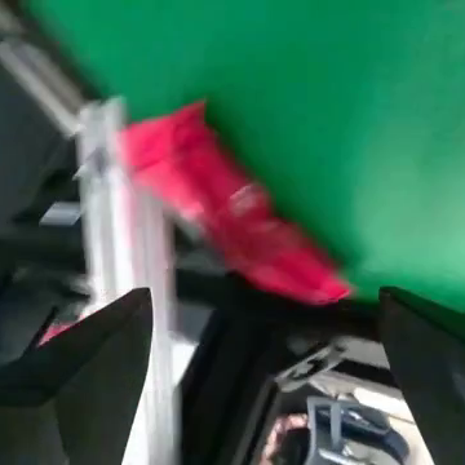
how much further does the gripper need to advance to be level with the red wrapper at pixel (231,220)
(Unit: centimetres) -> 2.2 cm
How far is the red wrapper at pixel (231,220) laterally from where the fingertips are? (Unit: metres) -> Left 0.011 m
